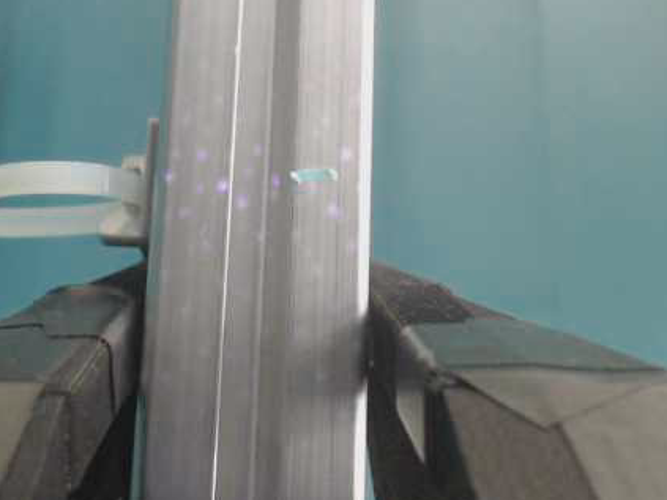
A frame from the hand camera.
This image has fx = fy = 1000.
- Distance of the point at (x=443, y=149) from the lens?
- 0.459 m.
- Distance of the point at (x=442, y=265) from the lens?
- 0.448 m.
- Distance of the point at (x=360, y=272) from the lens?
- 0.125 m.
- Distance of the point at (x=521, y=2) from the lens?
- 0.477 m.
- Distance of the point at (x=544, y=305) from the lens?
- 0.450 m.
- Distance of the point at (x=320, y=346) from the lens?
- 0.124 m.
